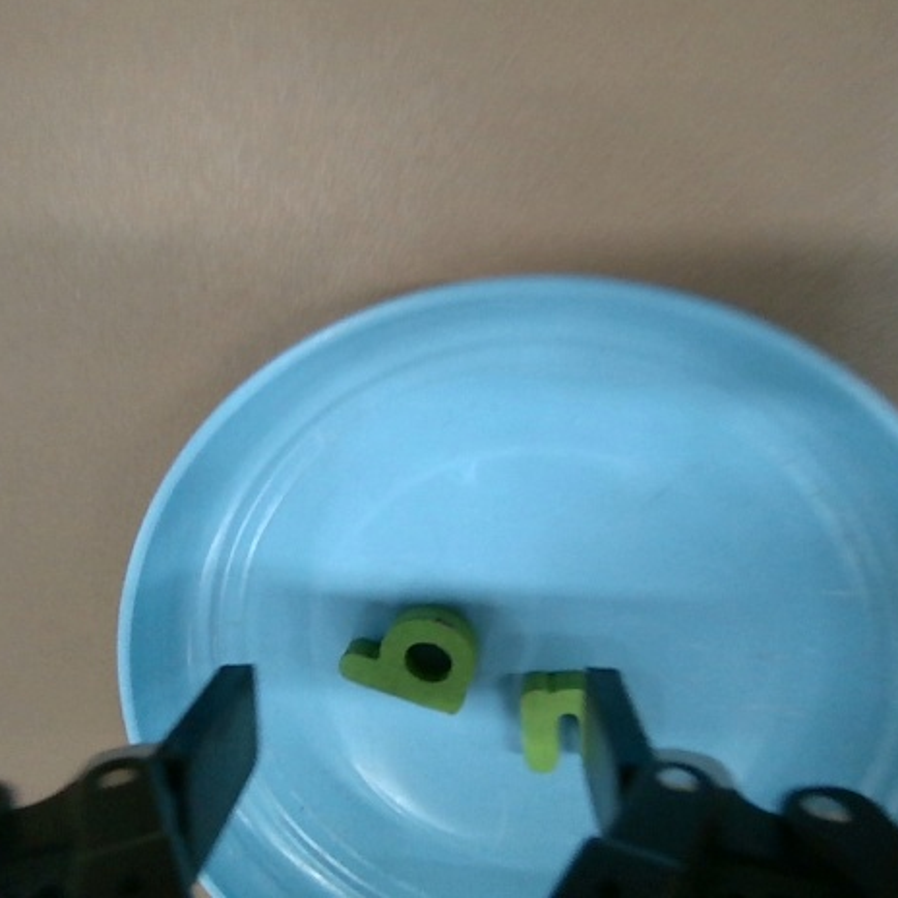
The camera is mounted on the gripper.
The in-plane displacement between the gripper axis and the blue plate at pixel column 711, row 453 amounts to 6.6 cm to the right and 5.9 cm up.
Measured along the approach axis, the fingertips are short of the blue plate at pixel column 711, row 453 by 1.0 cm.
